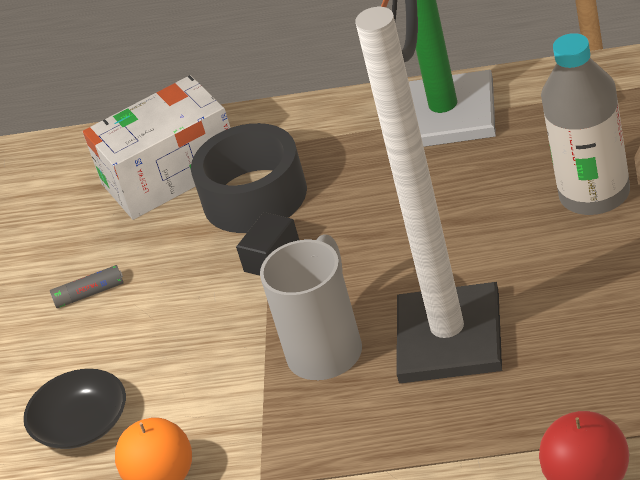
**Question:** distance camera the bowl at pixel <75, 408>
a) 1.8 m
b) 3.7 m
**Answer:** a

**Question:** I want to know how far the bottle at pixel <584, 130> is from the camera.
a) 3.8 m
b) 1.8 m
**Answer:** b

**Question:** How far is the spot at <139, 130> from where the picture was taken?
a) 1.2 m
b) 0.7 m
c) 3.2 m
d) 1.9 m
**Answer:** d

**Question:** How far into the scene is the battery at pixel <86, 286>, counting from the camera?
a) 0.9 m
b) 1.9 m
**Answer:** b

**Question:** How much distance separates the camera from the mug at pixel <312, 308>?
a) 2.5 m
b) 1.7 m
**Answer:** b

**Question:** The spot at <351, 319> — depth?
a) 1.7 m
b) 0.8 m
**Answer:** a

